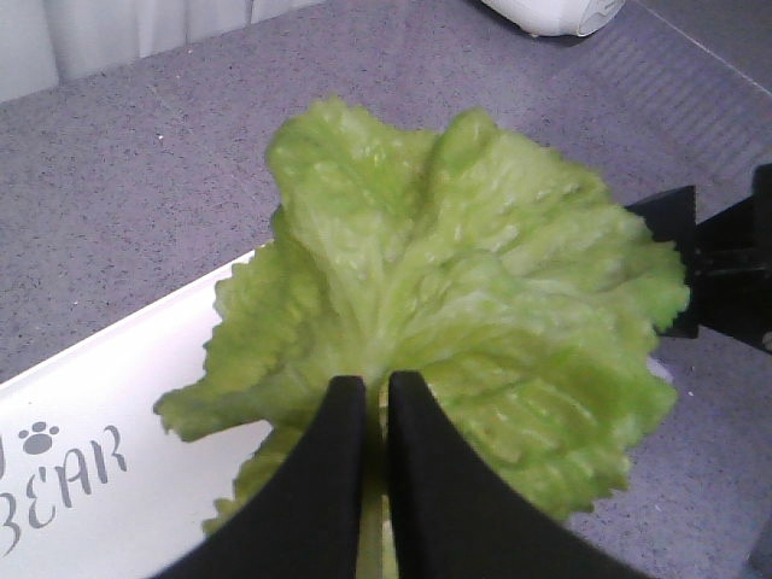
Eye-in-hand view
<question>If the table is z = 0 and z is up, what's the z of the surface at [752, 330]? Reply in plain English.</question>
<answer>It's 9.4in up.</answer>
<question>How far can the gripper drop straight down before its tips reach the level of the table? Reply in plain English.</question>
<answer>I'd estimate 11.0in.</answer>
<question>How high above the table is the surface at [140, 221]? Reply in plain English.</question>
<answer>It's 0.0in up.</answer>
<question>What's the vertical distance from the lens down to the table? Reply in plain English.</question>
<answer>It's 15.4in up.</answer>
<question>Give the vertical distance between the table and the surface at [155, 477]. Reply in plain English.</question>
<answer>Its height is 0.0in.</answer>
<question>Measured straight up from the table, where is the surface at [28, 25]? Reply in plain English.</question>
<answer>It's 2.5in up.</answer>
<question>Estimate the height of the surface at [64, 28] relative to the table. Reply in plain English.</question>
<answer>Its height is 1.6in.</answer>
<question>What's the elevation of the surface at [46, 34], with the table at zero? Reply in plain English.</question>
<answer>Its height is 1.9in.</answer>
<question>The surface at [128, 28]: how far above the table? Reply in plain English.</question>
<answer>It's 1.1in up.</answer>
